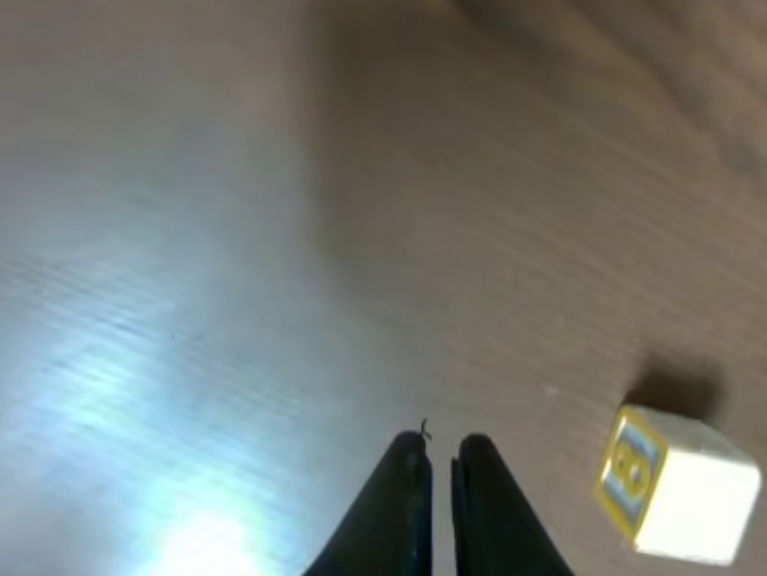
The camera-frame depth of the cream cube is 17.6 cm.
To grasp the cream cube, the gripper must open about 4.1 cm.
